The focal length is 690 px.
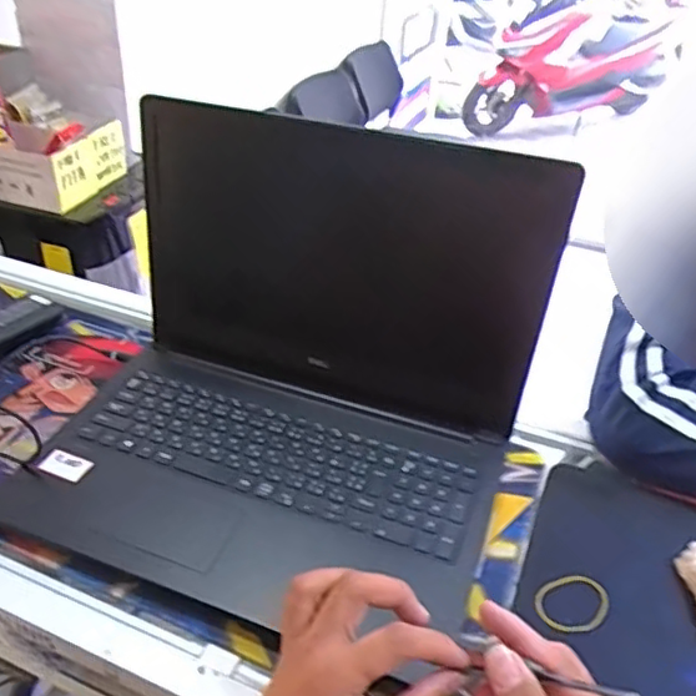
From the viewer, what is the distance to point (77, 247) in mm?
1030

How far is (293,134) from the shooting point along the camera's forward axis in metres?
0.582

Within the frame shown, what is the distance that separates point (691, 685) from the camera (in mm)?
475

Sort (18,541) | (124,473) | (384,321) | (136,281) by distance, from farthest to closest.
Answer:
(136,281) → (384,321) → (124,473) → (18,541)

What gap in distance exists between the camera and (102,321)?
736 millimetres

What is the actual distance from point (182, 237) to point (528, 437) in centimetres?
38.1

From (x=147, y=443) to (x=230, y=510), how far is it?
102mm

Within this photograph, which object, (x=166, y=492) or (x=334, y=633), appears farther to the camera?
(x=166, y=492)

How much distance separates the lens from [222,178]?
24.28 inches

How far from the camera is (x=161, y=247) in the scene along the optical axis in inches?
26.98

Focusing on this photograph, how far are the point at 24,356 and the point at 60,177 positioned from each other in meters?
0.431

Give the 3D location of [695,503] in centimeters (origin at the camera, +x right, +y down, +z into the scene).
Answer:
(29.8, 13.4, 61.4)

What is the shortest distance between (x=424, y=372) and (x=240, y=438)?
7.94 inches

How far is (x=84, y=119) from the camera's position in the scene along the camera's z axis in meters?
1.061

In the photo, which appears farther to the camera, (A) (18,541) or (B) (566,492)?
(B) (566,492)

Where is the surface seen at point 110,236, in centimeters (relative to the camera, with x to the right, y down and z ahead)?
(-37.1, -17.4, 107.0)

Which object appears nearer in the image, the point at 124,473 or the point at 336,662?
the point at 336,662

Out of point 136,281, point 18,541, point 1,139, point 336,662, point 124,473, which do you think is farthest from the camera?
point 136,281

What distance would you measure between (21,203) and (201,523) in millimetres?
691

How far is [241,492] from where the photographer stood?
0.559 m

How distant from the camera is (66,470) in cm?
55.3

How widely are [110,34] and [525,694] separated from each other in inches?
44.28

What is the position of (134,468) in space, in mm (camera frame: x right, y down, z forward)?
(-178, 100, 563)
